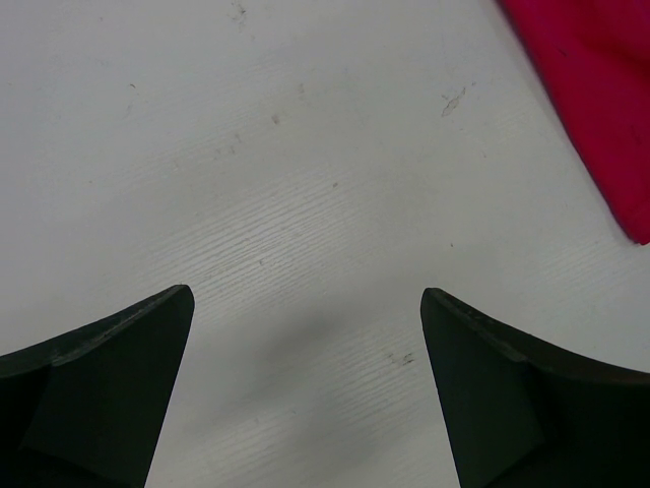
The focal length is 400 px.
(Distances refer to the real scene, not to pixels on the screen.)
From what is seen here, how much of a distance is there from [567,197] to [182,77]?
0.290 m

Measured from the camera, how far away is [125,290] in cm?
26.0

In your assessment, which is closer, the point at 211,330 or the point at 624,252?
the point at 211,330

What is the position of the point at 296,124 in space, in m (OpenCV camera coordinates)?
(-0.017, -0.088, 0.278)

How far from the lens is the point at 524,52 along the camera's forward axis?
297 millimetres

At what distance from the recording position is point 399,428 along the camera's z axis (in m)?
0.264

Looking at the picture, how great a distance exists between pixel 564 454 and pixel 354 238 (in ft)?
0.692

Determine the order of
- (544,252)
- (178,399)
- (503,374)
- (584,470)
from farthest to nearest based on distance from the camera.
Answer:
(544,252) → (178,399) → (503,374) → (584,470)

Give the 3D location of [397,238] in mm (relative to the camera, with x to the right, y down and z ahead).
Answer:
(53, -8, 276)

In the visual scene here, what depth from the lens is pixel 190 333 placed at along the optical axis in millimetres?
260

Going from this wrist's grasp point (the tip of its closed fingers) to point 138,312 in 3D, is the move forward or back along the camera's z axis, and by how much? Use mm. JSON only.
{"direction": "back", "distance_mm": 38}

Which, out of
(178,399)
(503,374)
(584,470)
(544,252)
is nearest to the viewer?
(584,470)

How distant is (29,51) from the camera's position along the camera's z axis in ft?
0.886

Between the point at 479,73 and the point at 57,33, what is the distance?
0.302 metres

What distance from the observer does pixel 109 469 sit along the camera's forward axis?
91mm

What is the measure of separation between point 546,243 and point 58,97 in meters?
0.357

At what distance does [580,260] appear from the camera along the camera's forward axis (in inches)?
11.21

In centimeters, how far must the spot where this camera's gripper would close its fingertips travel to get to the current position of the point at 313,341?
12.4

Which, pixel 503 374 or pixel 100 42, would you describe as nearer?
pixel 503 374

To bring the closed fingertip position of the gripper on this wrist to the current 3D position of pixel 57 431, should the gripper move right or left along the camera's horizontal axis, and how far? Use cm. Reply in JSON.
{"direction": "left", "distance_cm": 4.3}

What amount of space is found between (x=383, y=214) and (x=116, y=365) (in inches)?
8.33

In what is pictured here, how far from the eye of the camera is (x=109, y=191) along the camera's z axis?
265 mm

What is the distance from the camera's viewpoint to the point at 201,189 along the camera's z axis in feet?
0.883

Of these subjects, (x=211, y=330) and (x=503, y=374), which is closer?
(x=503, y=374)

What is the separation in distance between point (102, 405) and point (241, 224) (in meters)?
0.189

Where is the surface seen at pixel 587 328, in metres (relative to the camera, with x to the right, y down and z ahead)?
(0.191, 0.056, 0.280)

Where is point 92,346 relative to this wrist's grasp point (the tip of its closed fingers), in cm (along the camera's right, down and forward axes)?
(-4.5, 0.4, -6.3)
